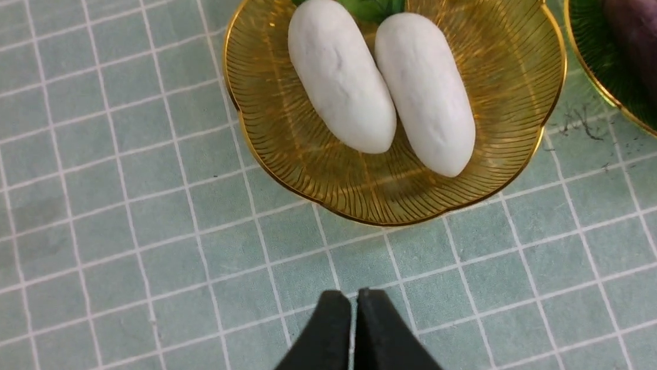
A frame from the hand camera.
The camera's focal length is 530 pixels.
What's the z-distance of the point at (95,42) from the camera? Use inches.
about 18.0 inches
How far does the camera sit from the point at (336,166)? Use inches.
about 16.5 inches
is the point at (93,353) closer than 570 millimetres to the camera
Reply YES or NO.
YES
